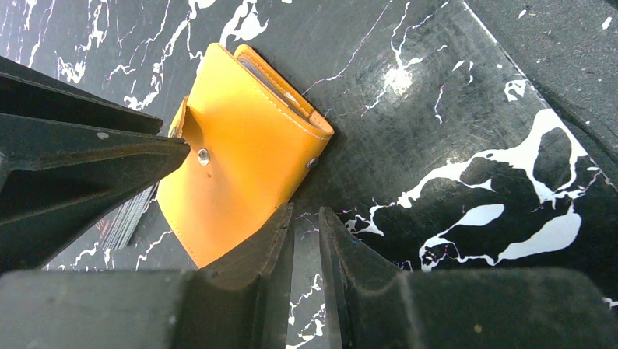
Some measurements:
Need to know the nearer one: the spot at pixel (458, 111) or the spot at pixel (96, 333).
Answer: The spot at pixel (96, 333).
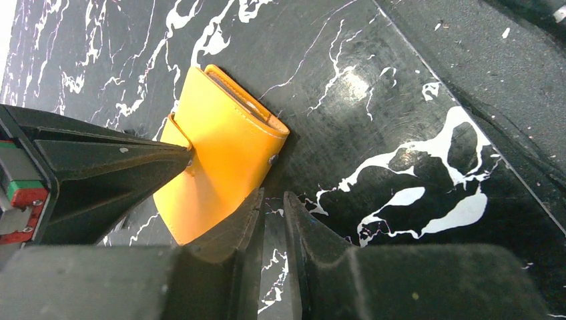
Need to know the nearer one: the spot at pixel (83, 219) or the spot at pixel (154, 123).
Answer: The spot at pixel (83, 219).
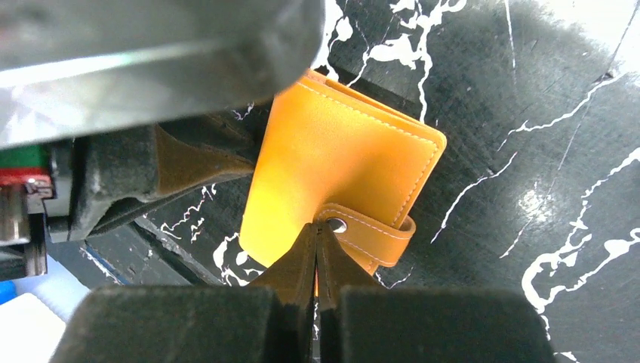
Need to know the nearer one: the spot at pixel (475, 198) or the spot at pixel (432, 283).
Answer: The spot at pixel (475, 198).
